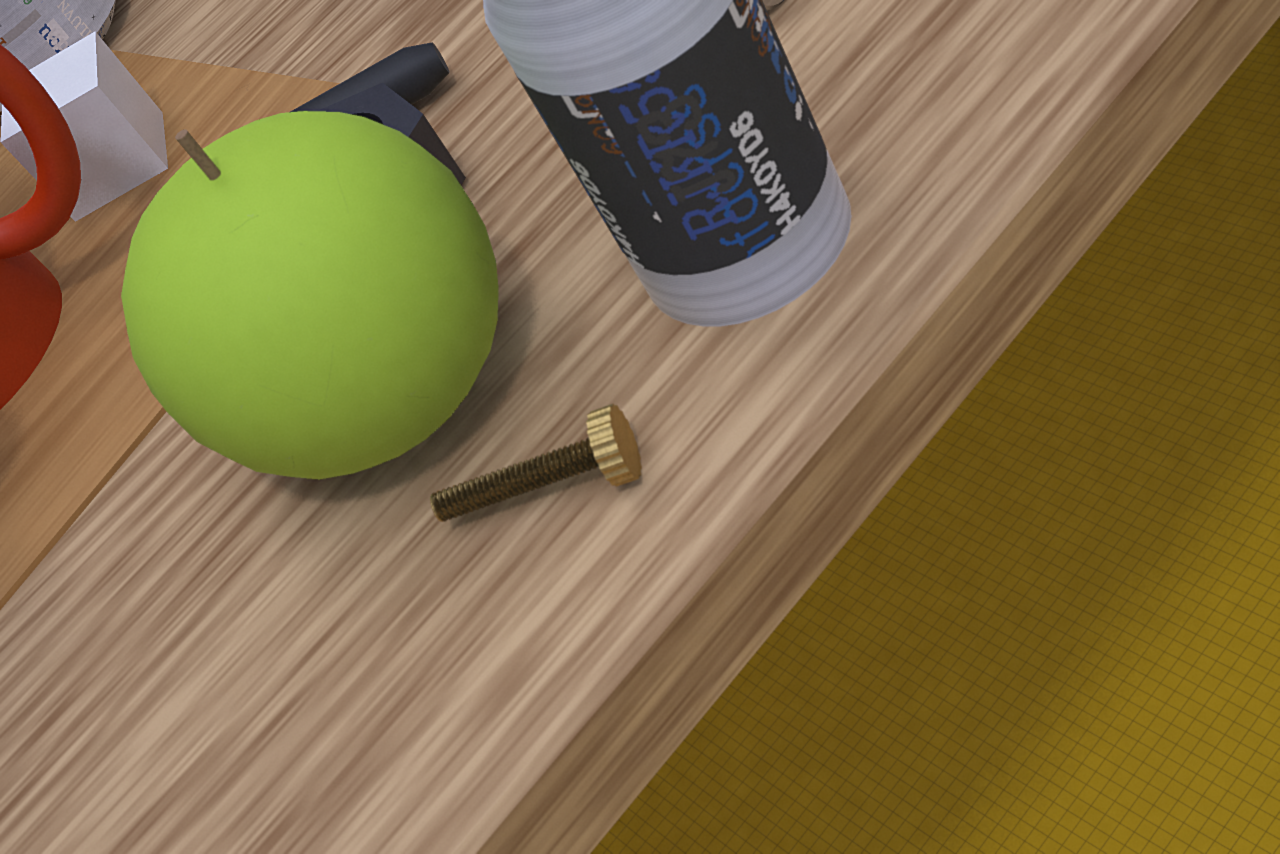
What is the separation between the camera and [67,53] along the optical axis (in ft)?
1.39

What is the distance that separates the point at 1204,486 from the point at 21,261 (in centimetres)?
89.7

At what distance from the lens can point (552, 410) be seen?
306 millimetres

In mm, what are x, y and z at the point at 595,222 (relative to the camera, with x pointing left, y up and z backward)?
(10, 44, -337)

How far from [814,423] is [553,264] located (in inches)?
3.27

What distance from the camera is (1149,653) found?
1.04m

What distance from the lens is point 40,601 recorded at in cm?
33.5

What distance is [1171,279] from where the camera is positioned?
4.006 ft

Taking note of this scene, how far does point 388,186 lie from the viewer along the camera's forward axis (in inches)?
11.01

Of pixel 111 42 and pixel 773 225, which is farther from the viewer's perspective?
pixel 111 42

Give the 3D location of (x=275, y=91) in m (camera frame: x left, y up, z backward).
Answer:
(0.099, 0.092, -0.427)

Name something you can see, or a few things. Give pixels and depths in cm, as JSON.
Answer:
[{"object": "bolt", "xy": [598, 450], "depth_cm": 27.7}]

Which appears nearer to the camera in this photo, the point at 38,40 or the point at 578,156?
the point at 578,156

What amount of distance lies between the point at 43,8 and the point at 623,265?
0.801ft

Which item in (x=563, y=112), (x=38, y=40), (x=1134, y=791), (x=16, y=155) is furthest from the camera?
(x=1134, y=791)

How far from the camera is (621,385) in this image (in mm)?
303

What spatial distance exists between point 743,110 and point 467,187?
112mm

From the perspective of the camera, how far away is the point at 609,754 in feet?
0.88
